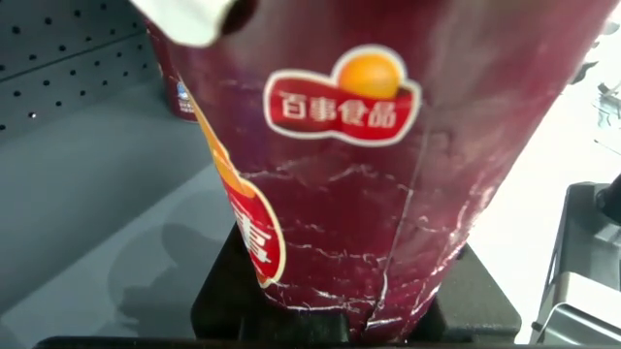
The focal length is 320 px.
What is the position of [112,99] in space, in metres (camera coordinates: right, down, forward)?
(-0.205, -0.082, 0.329)

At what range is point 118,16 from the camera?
292 millimetres

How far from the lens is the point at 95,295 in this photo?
21.4 cm

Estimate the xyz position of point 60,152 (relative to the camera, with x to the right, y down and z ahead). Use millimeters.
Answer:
(-218, -22, 277)

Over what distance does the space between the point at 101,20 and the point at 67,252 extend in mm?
201

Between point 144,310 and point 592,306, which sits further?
point 592,306

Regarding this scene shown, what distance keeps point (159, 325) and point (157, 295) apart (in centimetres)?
2.1

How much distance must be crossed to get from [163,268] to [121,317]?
0.040 meters

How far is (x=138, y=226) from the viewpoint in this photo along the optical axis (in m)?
0.252

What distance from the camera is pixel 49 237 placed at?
0.758ft

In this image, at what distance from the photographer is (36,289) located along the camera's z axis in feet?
0.683

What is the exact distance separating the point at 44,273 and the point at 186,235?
0.307 ft

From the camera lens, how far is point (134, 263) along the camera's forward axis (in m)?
0.233

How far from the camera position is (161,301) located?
221 mm

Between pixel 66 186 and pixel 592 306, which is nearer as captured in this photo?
pixel 66 186

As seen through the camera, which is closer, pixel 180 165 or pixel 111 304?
pixel 111 304

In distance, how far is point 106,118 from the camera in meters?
0.313

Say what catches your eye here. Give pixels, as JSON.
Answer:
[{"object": "can", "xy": [369, 174]}]
